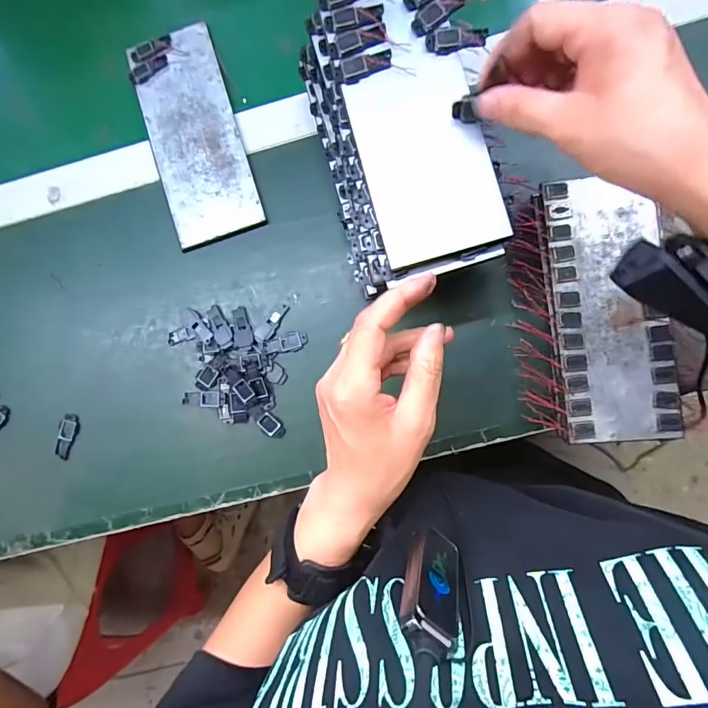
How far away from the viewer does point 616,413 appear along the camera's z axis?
1.043 feet

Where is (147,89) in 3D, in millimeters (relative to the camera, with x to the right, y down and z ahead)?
(-189, -244, 395)

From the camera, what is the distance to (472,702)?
0.587 feet

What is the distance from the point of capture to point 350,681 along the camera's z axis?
0.195 meters

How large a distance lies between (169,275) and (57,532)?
0.249 meters

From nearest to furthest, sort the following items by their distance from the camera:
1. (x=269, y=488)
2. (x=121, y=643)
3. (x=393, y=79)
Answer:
(x=393, y=79) < (x=269, y=488) < (x=121, y=643)

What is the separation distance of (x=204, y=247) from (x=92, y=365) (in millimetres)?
147

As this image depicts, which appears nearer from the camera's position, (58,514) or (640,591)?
(640,591)

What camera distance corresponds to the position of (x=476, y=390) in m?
0.363

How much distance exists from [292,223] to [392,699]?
339 millimetres

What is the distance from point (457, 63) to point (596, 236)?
16.2 cm

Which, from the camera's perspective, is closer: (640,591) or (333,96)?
(640,591)

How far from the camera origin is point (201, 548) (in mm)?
939

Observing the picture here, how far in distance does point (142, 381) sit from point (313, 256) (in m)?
0.189

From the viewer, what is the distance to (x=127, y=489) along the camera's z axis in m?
0.381

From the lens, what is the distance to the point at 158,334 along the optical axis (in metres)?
0.385

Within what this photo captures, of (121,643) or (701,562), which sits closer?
(701,562)

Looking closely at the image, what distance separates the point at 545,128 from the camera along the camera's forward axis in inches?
9.23

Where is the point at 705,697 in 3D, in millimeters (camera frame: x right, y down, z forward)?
(128, 125, 156)

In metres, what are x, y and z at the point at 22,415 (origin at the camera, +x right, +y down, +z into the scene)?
(-0.300, 0.056, 0.390)

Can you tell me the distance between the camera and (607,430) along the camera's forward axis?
12.54 inches

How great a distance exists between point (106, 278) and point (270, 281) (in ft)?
0.491

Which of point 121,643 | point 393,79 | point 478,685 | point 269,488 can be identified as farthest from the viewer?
point 121,643
